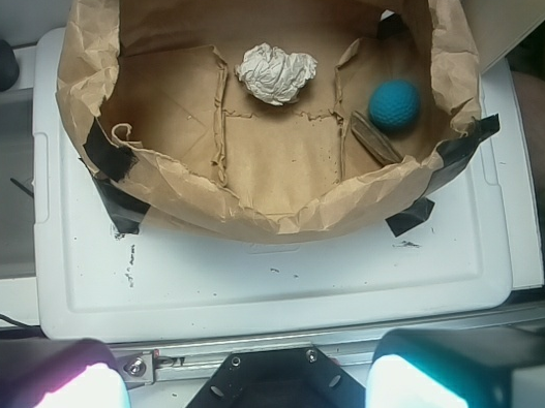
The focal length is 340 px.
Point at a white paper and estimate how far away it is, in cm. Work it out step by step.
Position in the image: (274, 75)
Opposite edges: (249, 50), (299, 89)
Size in pixels = √((299 - 249)² + (89 - 50)²) = 63 px
True size ≈ 5.2 cm
Depth = focal length · true size / size in pixels = 340 · 5.2 / 63 = 28.1 cm
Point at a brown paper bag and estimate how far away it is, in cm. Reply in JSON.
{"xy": [161, 120], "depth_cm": 30.5}
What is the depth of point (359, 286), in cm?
29.6
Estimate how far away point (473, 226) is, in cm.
30.1
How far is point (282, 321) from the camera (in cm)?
29.4
